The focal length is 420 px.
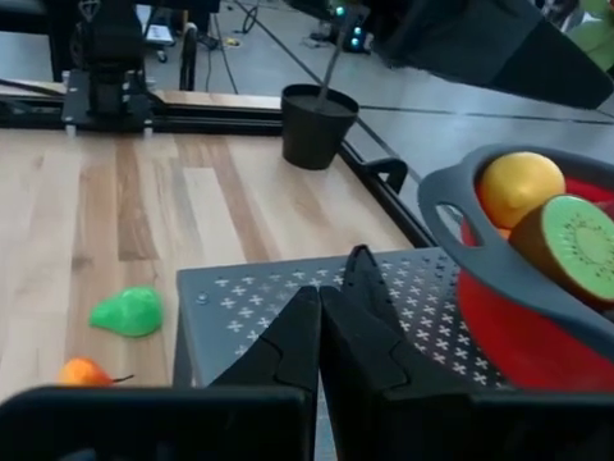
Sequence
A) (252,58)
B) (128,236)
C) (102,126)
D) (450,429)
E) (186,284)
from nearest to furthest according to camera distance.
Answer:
(450,429) < (186,284) < (128,236) < (102,126) < (252,58)

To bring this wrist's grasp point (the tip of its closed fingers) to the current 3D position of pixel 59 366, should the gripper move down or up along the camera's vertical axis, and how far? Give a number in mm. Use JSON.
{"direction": "down", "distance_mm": 87}

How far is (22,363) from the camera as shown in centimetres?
30.3

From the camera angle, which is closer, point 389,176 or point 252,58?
point 389,176

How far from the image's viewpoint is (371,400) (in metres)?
0.062

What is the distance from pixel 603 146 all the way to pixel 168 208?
4.556 m

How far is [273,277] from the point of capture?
0.815 feet

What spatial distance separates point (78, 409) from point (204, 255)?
1.387ft

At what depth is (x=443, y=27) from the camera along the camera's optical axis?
0.574ft

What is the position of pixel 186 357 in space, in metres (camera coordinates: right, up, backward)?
(-0.081, -0.085, -0.272)

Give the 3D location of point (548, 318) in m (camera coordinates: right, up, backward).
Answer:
(0.092, -0.034, -0.165)

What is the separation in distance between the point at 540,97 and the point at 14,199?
1.653 ft

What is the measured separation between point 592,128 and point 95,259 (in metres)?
5.178

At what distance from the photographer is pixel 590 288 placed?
16.5cm

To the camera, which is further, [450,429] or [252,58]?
[252,58]

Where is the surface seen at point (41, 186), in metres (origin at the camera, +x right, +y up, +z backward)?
(-0.316, 0.053, -0.473)

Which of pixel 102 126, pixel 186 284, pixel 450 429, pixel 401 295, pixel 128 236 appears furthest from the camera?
pixel 102 126

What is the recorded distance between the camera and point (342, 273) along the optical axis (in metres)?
0.264

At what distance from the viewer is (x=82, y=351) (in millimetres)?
323

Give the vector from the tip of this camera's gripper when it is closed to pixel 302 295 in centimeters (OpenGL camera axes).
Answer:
(-0.4, 0.4, 1.1)

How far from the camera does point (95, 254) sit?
0.409m

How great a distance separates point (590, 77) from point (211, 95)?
0.727 meters

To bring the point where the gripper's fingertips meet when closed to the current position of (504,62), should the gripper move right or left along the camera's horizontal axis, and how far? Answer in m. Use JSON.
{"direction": "right", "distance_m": 0.073}

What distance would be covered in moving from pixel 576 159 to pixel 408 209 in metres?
0.303

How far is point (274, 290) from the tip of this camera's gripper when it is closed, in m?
0.133

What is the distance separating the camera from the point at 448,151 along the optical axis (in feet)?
10.272
